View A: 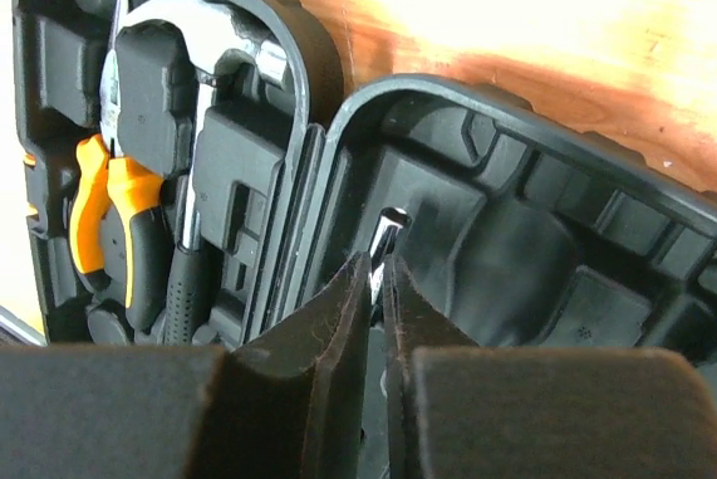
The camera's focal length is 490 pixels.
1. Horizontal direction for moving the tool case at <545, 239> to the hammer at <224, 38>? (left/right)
left
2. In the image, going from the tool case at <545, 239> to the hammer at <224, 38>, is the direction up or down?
up
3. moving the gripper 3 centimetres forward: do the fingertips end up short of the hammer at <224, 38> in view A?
yes
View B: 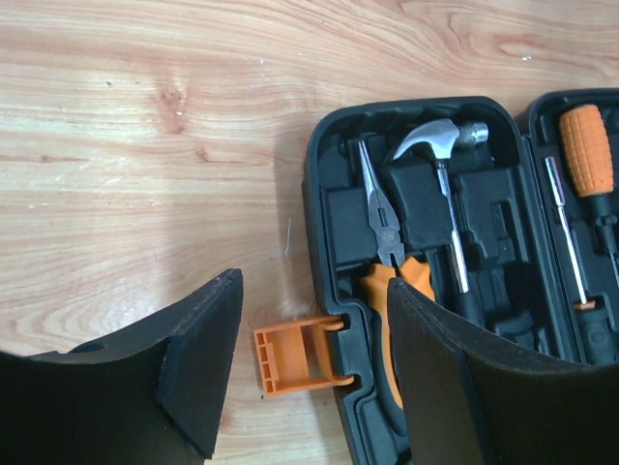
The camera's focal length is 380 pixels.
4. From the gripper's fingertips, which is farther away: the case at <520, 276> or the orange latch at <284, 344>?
case
